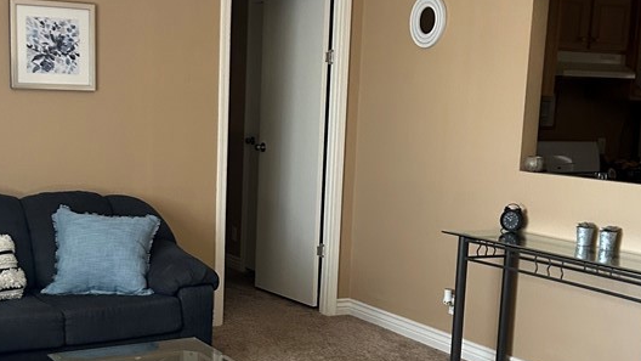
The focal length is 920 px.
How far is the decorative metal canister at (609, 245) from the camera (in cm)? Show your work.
Edges: (611, 226), (607, 264)
Actual span ≈ 16.7 cm
Apparent span = √((611 − 607)² + (264 − 226)²) = 38 px
Depth = focal length × actual span / apparent span = 920 × 16.7 / 38 = 404.3 cm
